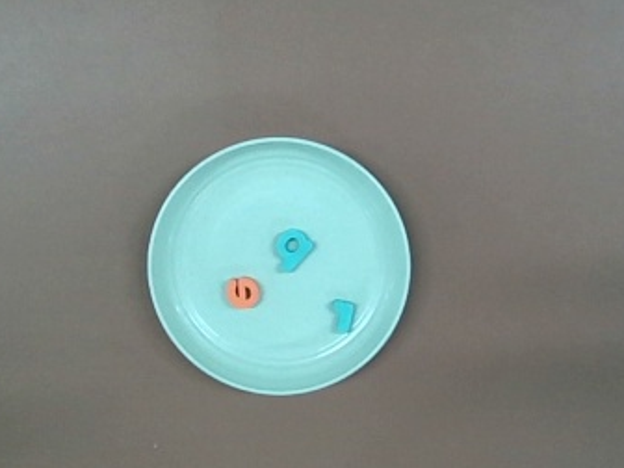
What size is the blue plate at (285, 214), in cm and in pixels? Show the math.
Actual span ~ 19.7 cm
Edge pixels: (149, 266), (409, 266)
Span in pixels = 409 - 149 = 260 px
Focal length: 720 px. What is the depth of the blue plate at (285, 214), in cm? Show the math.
Depth = focal length * actual span / span in pixels = 720 * 19.7 / 260 = 54.6 cm
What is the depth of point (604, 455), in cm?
59.6
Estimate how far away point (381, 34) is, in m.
0.545
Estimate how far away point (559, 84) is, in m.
0.552
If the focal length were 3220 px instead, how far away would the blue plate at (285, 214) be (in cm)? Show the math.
Depth = focal length * actual span / span in pixels = 3220 * 19.7 / 260 = 244.0 cm
